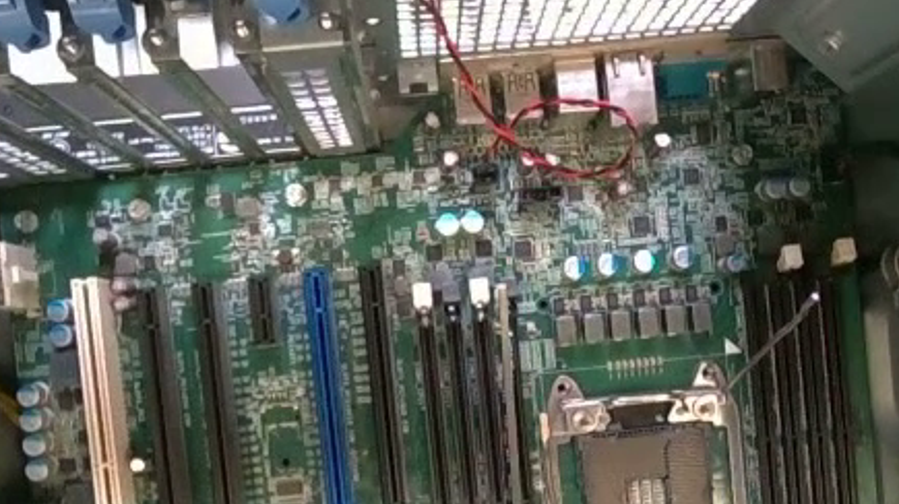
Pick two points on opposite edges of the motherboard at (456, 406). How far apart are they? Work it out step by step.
True size ≈ 32.2 cm
Edge pixels: (23, 443), (865, 373)
Size in the image = sqrt((865 - 23)^2 + (443 - 373)^2) = 845 px
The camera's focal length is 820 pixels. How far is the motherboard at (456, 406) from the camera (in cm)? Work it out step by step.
Depth = focal length * true size / size in the image = 820 * 32.2 / 845 = 31.2 cm
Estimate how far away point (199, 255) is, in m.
0.307
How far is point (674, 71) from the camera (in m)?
0.300
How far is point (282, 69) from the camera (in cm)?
20.9
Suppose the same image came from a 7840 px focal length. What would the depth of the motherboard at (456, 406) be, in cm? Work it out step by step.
Depth = focal length * true size / size in the image = 7840 * 32.2 / 845 = 298.8 cm
